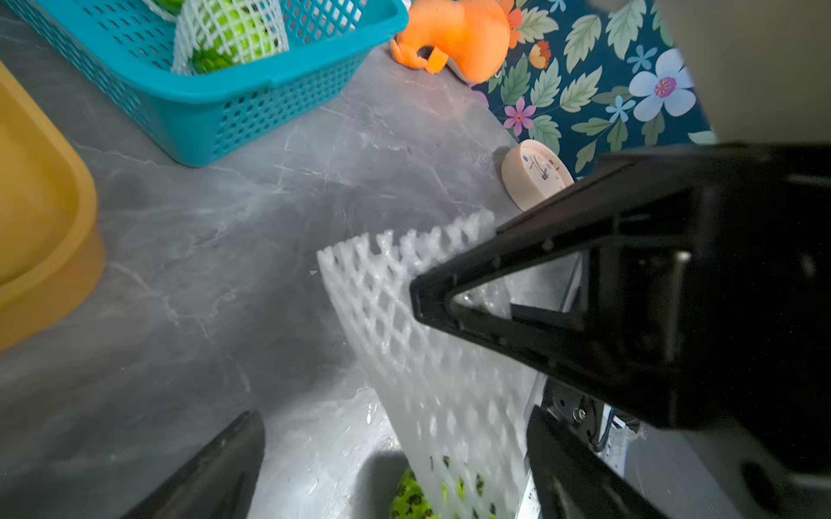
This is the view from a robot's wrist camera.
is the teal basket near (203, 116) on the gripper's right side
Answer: no
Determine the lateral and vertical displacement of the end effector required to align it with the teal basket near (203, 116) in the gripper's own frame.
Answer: You'd move 120 mm left and 83 mm up.
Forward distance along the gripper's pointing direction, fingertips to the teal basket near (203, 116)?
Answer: Close to 133 mm.
